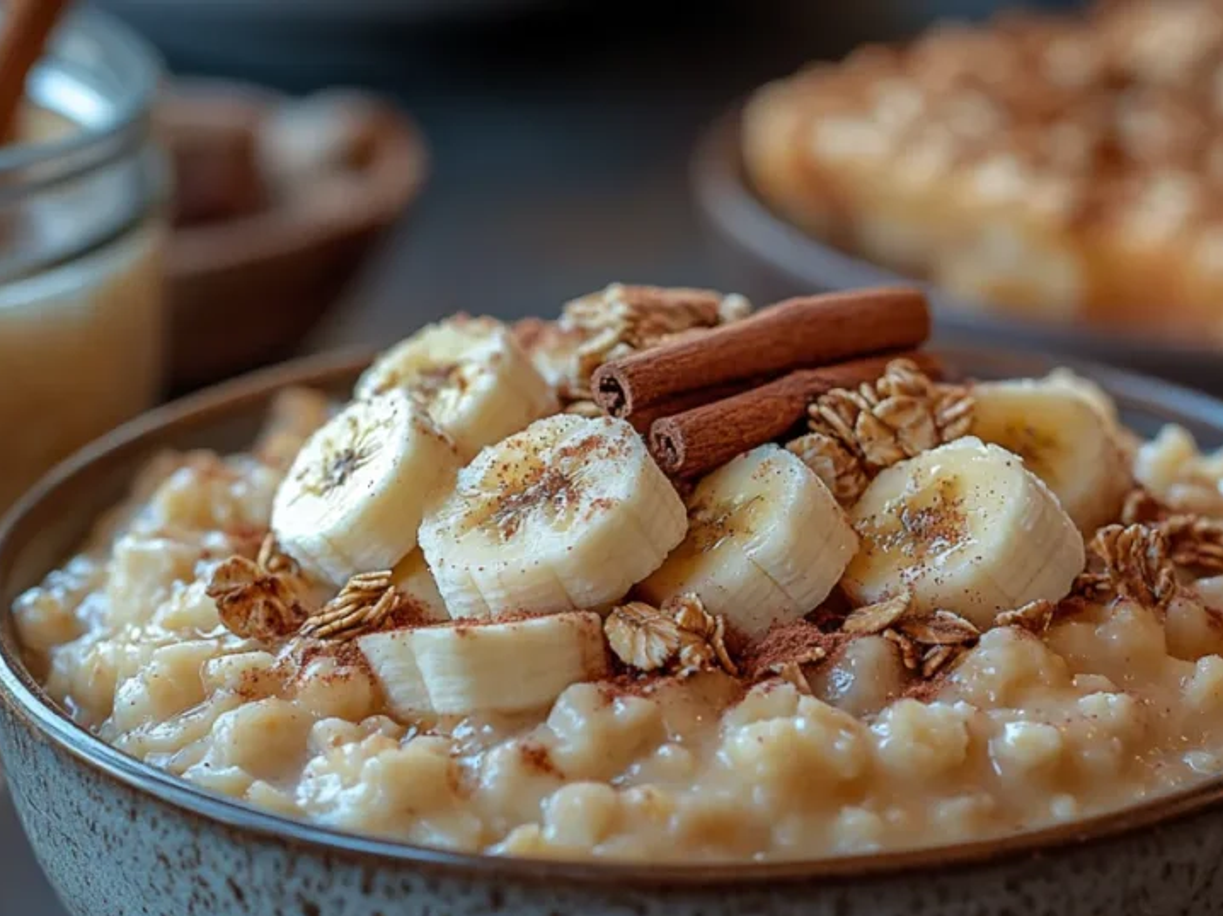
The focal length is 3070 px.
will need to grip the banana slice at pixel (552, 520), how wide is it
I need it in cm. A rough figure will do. 3 centimetres.
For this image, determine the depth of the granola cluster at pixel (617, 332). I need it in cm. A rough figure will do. 36 centimetres.
